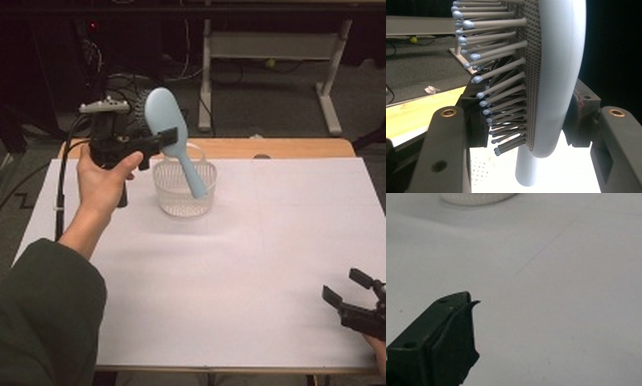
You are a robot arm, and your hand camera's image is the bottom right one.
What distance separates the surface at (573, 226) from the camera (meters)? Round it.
0.30 m.
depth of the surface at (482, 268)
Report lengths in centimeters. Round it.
27 cm.
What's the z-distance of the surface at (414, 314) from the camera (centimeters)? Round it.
23 cm.
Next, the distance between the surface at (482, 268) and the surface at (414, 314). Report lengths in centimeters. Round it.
7 cm.
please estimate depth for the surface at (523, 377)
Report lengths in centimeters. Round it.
17 cm.
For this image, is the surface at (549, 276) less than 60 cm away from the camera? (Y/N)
Y.
